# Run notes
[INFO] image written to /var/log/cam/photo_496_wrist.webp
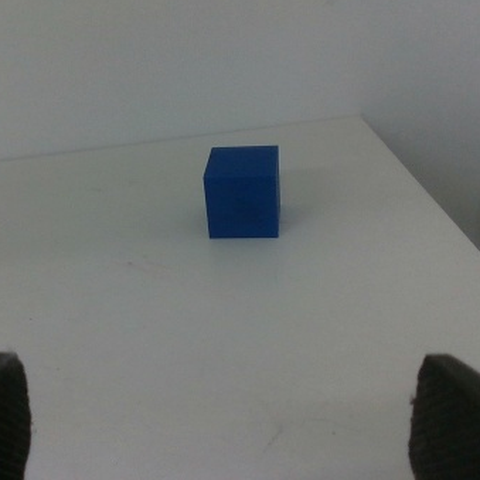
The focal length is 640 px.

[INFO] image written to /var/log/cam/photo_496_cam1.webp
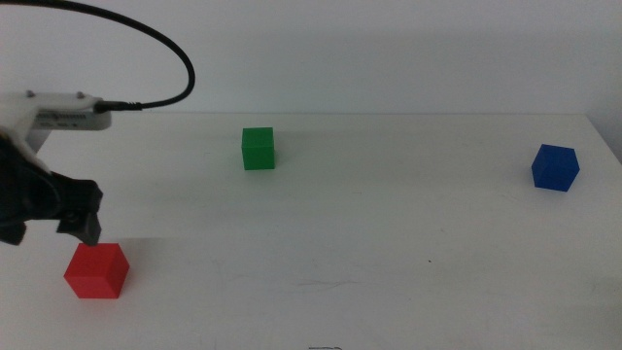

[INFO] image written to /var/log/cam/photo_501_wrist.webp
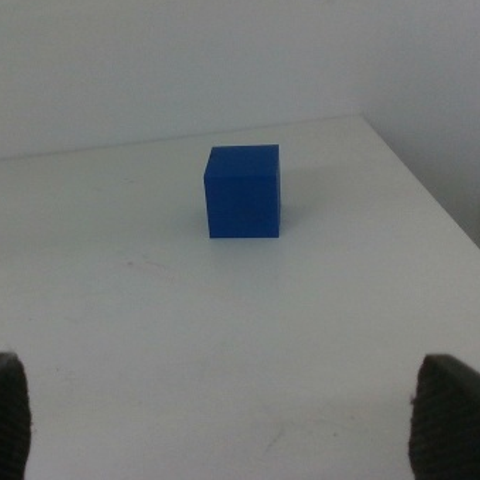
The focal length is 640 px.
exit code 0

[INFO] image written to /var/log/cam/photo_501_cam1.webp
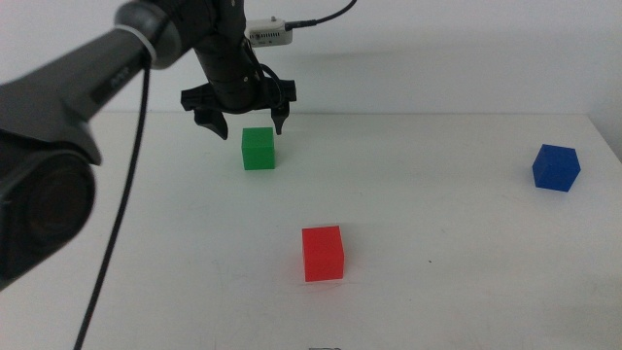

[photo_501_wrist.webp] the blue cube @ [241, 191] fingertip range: 32cm
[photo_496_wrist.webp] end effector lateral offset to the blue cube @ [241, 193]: 3cm to the right
